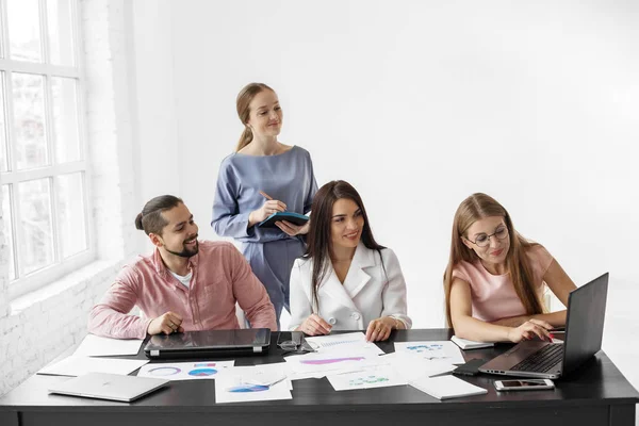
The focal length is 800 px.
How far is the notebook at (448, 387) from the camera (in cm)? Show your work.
Endpoints: (409, 383), (487, 392)
Physical size ≈ 21.4 cm
Size in pixels = √((487 - 409)² + (392 - 383)²) = 79 px
Distance from the camera = focal length · physical size / size in pixels = 800 · 21.4 / 79 = 216.7 cm
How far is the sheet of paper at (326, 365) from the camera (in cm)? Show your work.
Endpoints: (287, 366), (379, 362)
Physical size ≈ 28.4 cm
Size in pixels = √((379 - 287)² + (366 - 362)²) = 92 px
Distance from the camera = focal length · physical size / size in pixels = 800 · 28.4 / 92 = 247.0 cm
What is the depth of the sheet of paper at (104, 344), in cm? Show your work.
Endpoints: (79, 344), (139, 350)
Physical size ≈ 20.3 cm
Size in pixels = √((139 - 79)² + (350 - 344)²) = 60 px
Distance from the camera = focal length · physical size / size in pixels = 800 · 20.3 / 60 = 270.7 cm
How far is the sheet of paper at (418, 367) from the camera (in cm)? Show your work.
Endpoints: (380, 356), (453, 369)
Physical size ≈ 22.4 cm
Size in pixels = √((453 - 380)² + (369 - 356)²) = 74 px
Distance from the camera = focal length · physical size / size in pixels = 800 · 22.4 / 74 = 242.2 cm
